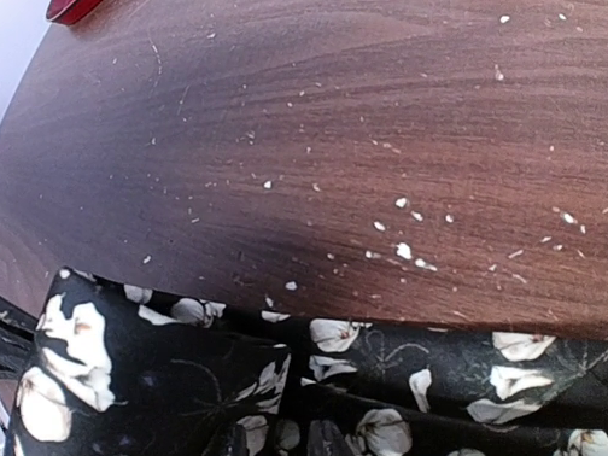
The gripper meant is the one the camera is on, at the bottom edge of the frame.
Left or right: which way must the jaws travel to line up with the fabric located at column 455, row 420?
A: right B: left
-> A
